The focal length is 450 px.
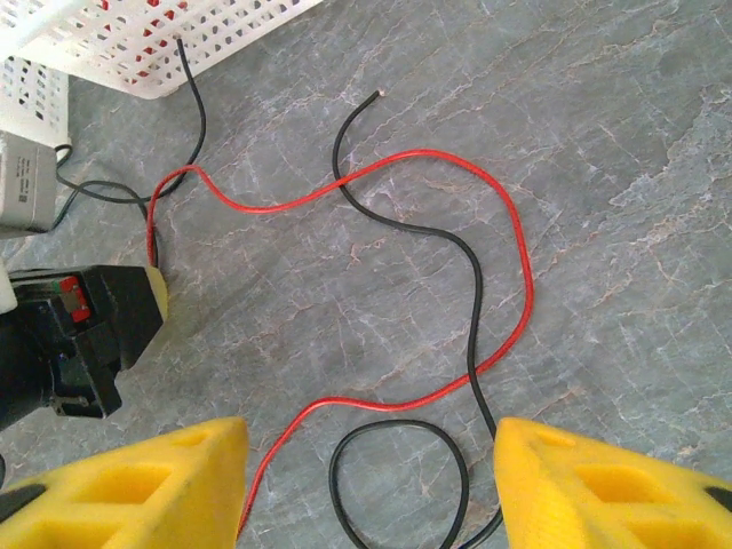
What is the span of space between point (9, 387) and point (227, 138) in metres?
0.192

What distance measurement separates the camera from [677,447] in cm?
17.1

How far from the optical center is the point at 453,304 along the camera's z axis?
218mm

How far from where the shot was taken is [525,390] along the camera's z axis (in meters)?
0.197

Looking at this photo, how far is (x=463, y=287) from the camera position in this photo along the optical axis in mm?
218

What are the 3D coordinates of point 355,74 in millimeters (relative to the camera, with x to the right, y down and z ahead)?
(-10, -121, 276)

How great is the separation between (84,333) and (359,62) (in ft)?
0.701

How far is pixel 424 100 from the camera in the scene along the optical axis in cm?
25.3

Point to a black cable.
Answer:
(478, 288)

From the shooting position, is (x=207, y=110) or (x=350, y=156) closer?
(x=350, y=156)

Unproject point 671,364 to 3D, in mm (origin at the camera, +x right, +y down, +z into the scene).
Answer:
(121, 38, 178)

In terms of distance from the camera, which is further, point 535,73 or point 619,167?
point 535,73

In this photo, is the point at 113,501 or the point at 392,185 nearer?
the point at 113,501

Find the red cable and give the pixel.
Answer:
(528, 288)

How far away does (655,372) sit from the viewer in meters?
0.180

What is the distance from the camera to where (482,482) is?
19.5 cm

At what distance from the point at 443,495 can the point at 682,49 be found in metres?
0.232

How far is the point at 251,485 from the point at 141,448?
0.184 m

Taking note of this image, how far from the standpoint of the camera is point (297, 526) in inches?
8.72
